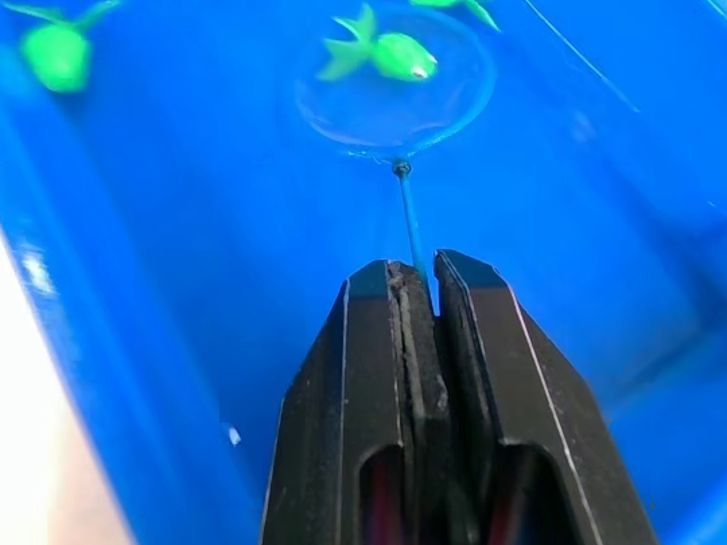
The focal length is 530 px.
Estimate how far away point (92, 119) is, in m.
0.170
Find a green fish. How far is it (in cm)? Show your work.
Position in the image: (396, 54)
Edges: (324, 42), (419, 43)
Apparent size = √((419 - 324)² + (43 - 42)²) = 95 px
Actual size ≈ 3.5 cm
Distance = focal length · actual size / apparent size = 530 · 3.5 / 95 = 19.5 cm
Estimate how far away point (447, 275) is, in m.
0.081
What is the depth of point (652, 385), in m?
0.158
